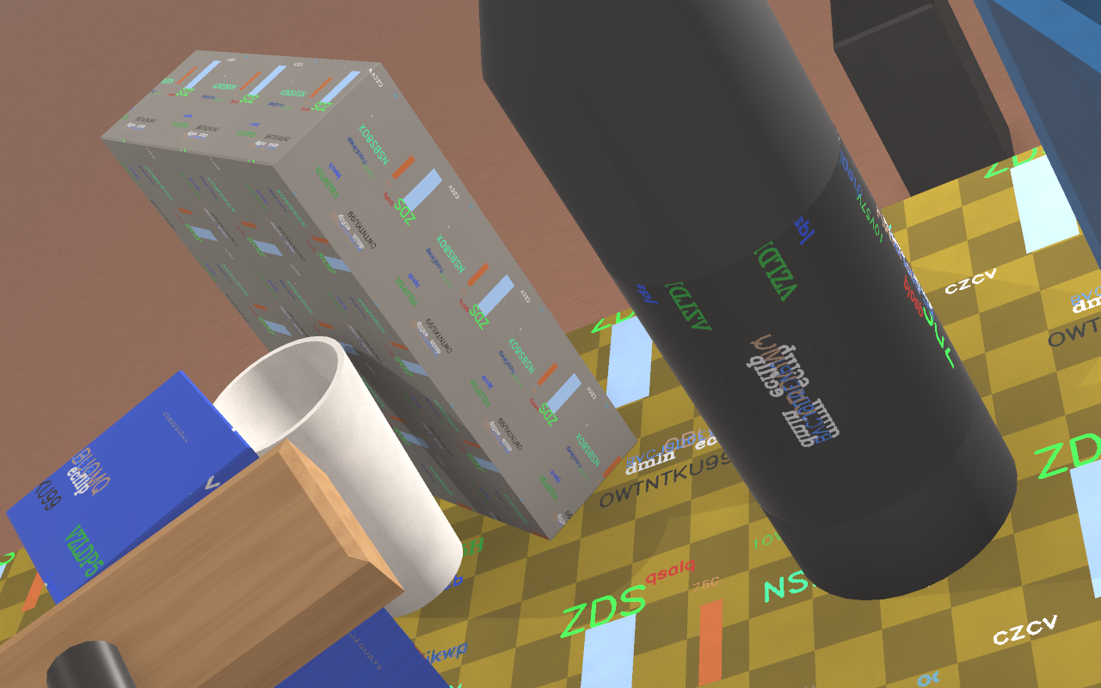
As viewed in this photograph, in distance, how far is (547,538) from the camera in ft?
2.66

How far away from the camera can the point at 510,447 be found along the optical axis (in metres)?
0.79

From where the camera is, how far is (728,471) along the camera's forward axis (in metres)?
0.78

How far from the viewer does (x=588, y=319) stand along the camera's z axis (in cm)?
255.4

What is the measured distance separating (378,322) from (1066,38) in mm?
296

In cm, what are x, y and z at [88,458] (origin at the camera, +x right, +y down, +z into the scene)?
(-14.2, 3.5, 59.4)

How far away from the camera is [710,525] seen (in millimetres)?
765

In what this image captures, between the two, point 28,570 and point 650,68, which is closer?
point 650,68

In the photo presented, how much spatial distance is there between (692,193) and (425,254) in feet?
0.62

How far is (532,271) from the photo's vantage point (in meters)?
2.72

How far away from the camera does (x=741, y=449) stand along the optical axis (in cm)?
66.0

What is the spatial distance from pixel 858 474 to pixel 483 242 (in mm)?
193

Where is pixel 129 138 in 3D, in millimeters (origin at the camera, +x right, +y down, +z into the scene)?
(-174, -85, 801)

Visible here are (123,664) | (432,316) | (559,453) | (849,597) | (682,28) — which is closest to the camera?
(123,664)

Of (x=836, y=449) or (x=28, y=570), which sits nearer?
(x=836, y=449)

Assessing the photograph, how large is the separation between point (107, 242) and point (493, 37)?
10.301 feet

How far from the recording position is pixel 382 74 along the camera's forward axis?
2.381 ft
